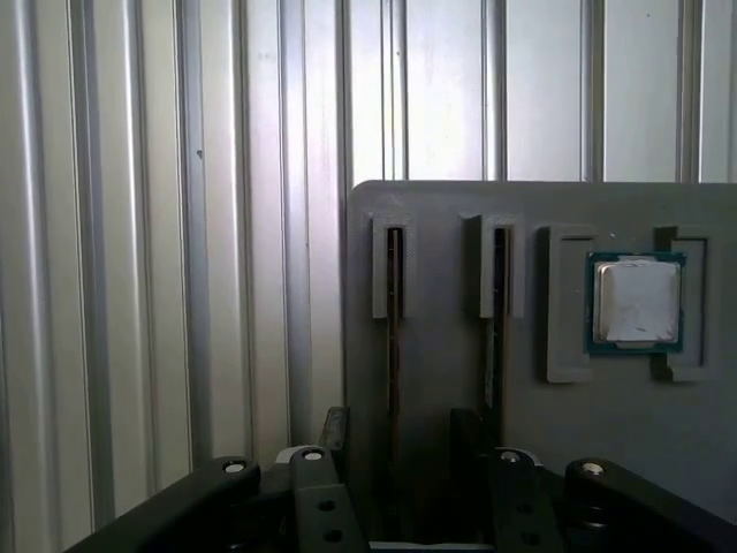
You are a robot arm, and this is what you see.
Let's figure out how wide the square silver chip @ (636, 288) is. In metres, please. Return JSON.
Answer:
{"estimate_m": 0.032}
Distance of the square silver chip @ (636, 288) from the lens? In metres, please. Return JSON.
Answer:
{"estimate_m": 0.163}
